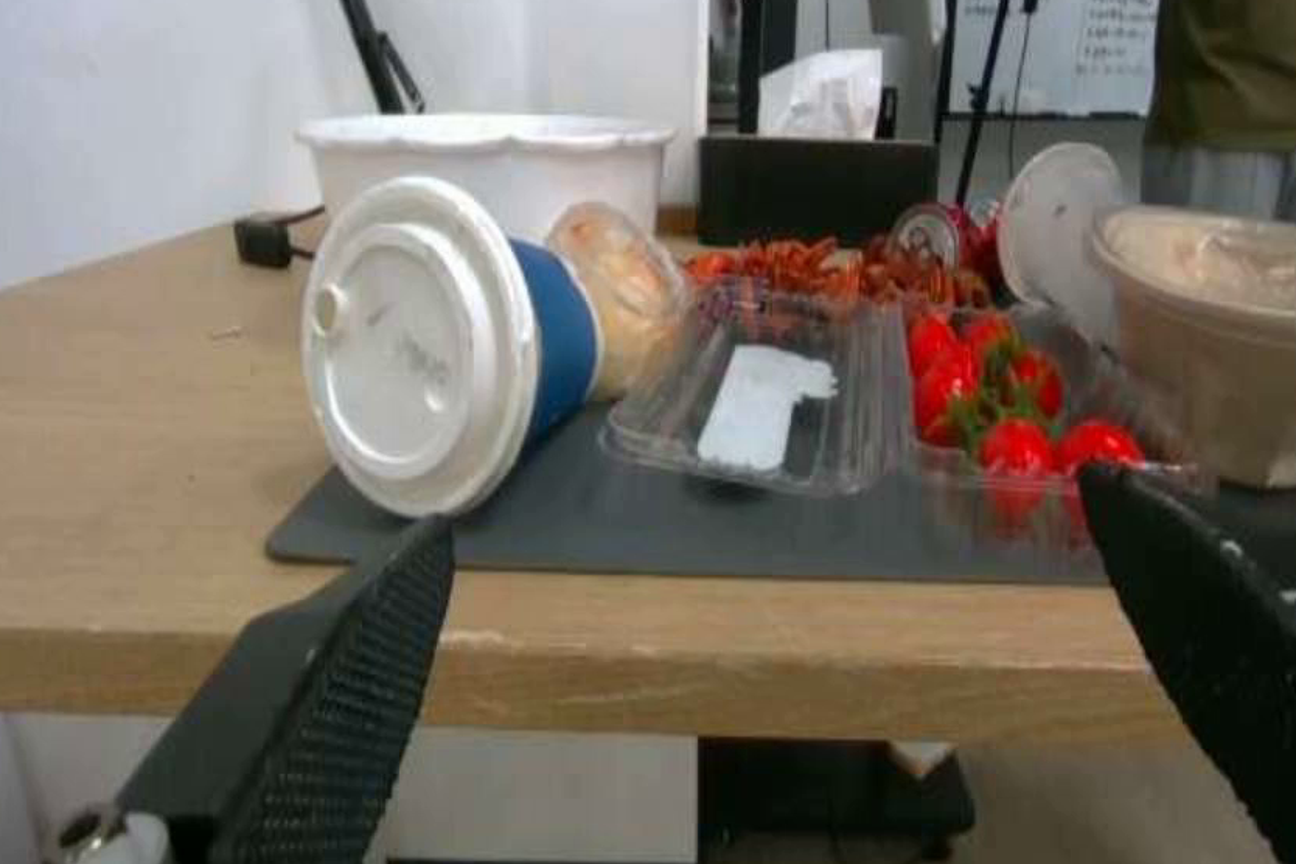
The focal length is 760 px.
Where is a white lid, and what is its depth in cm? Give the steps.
Location: (420, 327)
Edge pixels: (302, 346), (538, 346)
Span in the image = 538 - 302 = 236 px
Physical span ≈ 8.1 cm
Distance from the camera = focal length × physical span / span in the image = 760 × 8.1 / 236 = 26.1 cm
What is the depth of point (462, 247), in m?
0.244
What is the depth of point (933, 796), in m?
1.139
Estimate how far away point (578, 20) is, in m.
0.739
